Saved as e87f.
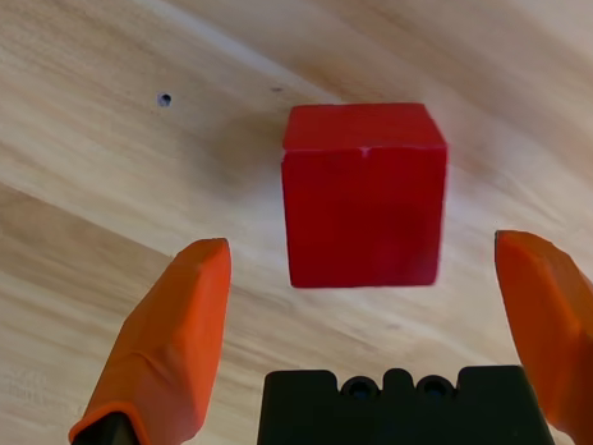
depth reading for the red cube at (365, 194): 115 millimeters
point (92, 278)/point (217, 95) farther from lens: Point (92, 278)
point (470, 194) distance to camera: 165 millimeters
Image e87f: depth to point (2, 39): 150 millimeters
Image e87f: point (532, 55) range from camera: 143 millimeters
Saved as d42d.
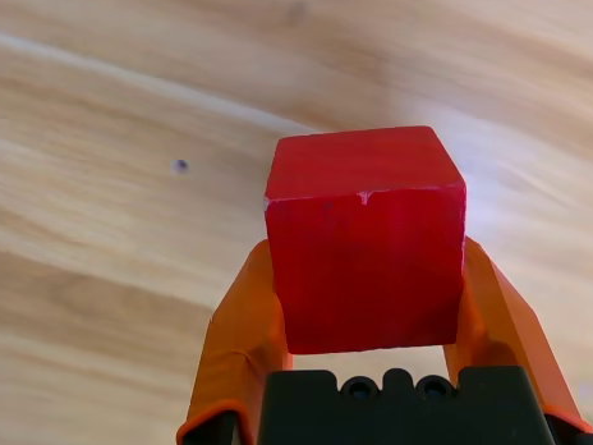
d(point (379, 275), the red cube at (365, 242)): 9 millimeters
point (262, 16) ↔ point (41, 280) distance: 129 millimeters
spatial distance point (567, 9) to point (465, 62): 34 millimeters
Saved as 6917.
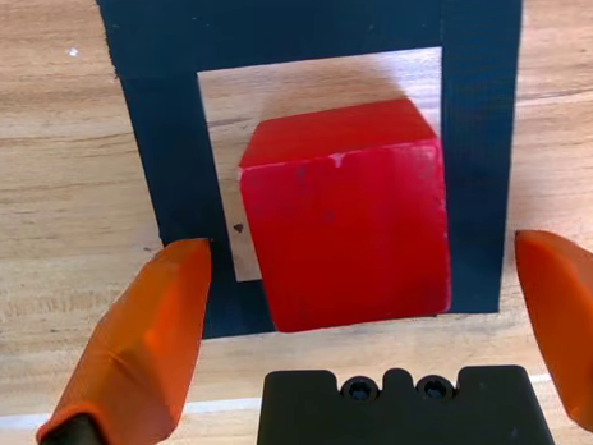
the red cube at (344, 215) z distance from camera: 101 millimeters
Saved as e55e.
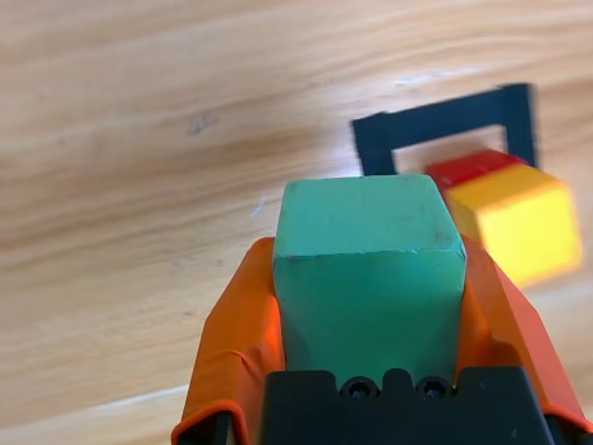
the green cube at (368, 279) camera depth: 106 millimeters
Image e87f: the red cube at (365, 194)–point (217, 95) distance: 64 millimeters
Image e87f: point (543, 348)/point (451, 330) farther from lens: Point (451, 330)
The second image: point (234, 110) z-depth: 167 millimeters
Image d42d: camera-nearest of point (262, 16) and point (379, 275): Point (379, 275)
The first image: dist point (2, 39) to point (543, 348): 167 millimeters
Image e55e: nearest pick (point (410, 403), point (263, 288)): Point (410, 403)
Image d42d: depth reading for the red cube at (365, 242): 109 millimeters
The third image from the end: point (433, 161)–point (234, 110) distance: 79 millimeters
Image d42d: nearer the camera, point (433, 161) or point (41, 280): Point (433, 161)
